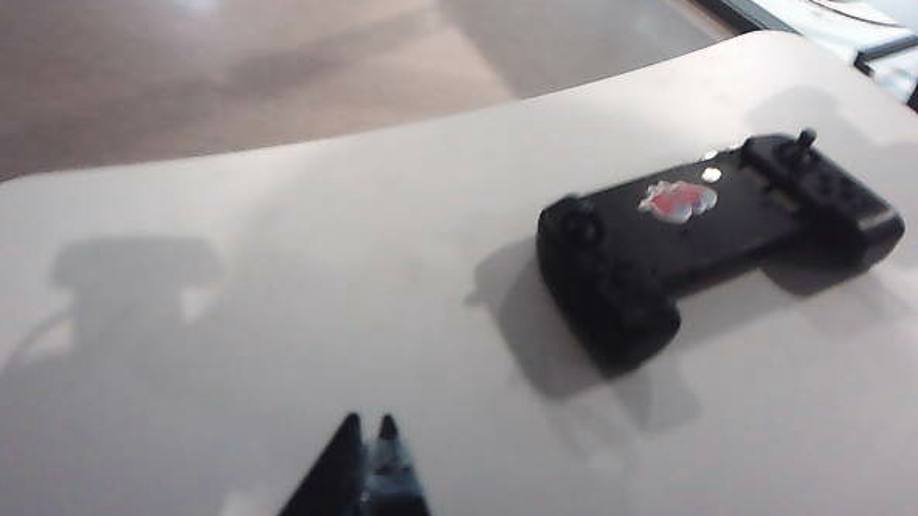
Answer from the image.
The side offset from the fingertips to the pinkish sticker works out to 16.4 cm right.
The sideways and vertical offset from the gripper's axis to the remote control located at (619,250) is 11.8 cm right and 17.4 cm down.
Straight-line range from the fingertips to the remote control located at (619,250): 35.1 cm.
